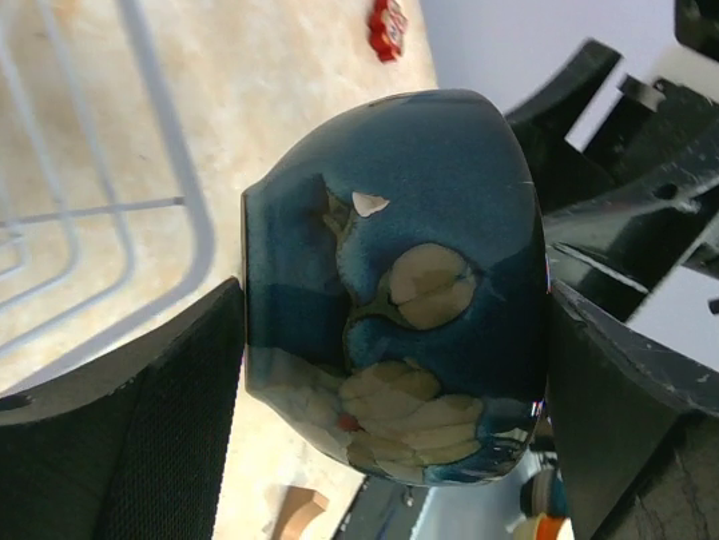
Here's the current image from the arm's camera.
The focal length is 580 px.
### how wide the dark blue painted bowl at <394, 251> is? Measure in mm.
69

